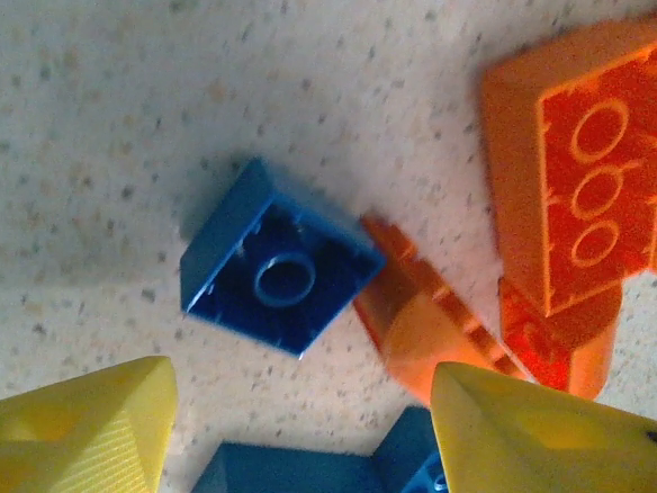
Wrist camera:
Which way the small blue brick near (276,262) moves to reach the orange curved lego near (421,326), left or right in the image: right.
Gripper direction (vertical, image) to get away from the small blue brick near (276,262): down.
